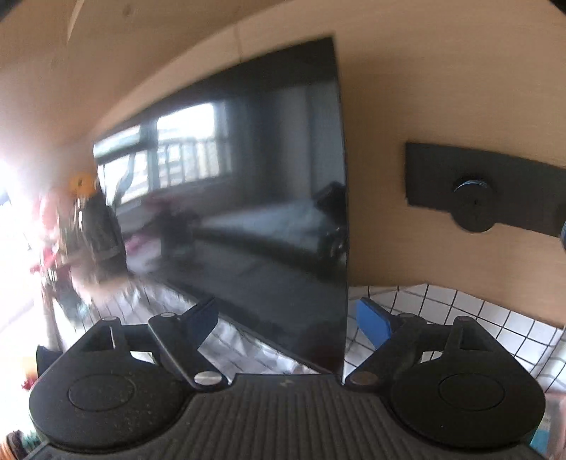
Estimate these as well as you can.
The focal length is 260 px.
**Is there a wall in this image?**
Yes

